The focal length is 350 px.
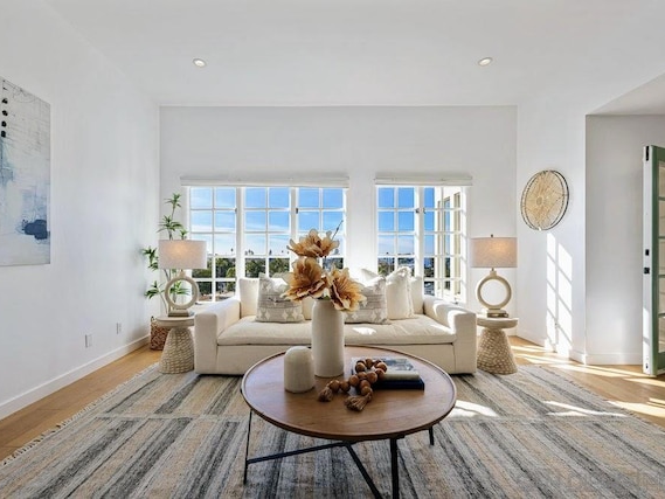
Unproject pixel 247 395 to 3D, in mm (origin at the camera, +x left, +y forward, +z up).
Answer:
(386, 1561, -658)

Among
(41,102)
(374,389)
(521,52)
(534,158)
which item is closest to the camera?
(374,389)

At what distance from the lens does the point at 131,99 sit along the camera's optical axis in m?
3.71

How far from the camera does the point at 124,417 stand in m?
2.22

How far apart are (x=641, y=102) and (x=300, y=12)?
3015 mm

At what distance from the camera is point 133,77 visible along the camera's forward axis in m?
3.62

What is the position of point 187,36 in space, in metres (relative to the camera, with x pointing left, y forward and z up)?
(1.22, 2.90, 1.79)

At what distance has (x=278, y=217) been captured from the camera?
4.41m

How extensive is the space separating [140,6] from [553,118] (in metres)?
4.01

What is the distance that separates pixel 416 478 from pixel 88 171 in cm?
342

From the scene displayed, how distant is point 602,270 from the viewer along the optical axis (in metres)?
3.41

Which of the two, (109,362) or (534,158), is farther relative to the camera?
(534,158)

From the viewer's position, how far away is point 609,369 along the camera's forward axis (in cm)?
326

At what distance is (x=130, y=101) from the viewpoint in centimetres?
369

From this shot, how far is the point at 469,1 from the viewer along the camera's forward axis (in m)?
2.56

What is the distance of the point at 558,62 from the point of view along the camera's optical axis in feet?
11.3

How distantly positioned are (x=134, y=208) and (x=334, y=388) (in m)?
3.29

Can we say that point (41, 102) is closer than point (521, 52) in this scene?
Yes

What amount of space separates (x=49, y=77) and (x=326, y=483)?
3.39 m

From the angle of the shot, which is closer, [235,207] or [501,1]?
[501,1]

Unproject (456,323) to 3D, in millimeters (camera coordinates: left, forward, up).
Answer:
(-1041, 2983, -621)

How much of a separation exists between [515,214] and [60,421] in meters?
4.85

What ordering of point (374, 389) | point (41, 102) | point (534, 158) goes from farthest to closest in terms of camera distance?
point (534, 158) → point (41, 102) → point (374, 389)
